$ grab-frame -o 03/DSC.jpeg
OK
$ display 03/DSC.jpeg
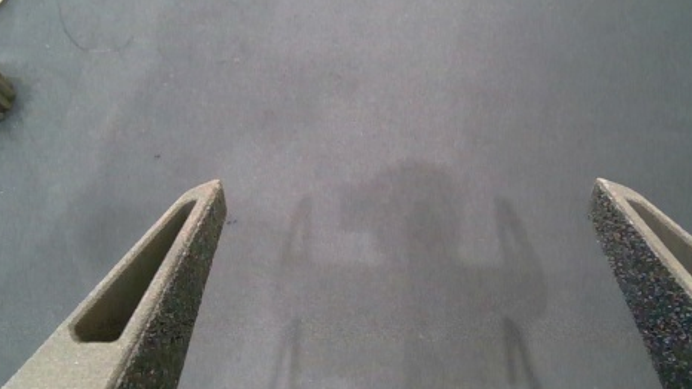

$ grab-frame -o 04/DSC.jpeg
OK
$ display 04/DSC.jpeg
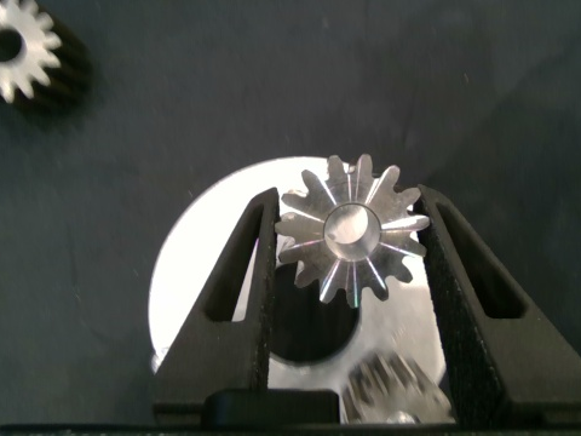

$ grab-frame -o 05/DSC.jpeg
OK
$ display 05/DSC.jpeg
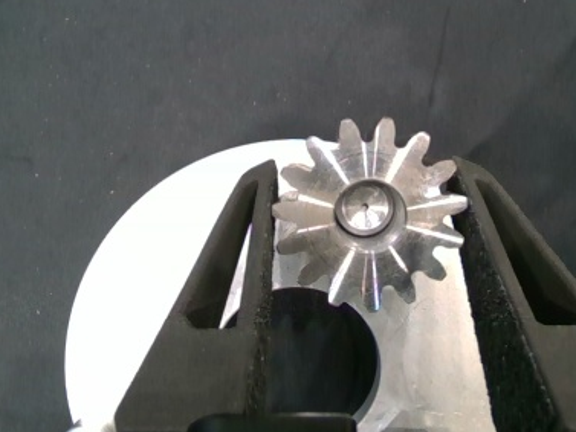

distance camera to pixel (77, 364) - 150 millimeters
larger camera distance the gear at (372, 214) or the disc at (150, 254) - the disc
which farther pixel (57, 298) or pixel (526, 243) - pixel (57, 298)
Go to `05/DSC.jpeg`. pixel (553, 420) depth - 64 millimeters
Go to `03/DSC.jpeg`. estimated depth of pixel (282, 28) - 297 millimeters
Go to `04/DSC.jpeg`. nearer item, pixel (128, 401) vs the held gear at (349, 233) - the held gear at (349, 233)
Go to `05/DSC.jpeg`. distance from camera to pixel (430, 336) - 149 millimeters
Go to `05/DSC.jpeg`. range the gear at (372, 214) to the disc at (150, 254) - 74 millimeters
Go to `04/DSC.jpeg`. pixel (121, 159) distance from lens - 184 millimeters
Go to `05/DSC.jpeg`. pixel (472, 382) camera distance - 150 millimeters
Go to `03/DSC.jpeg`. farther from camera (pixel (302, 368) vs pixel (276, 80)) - pixel (276, 80)
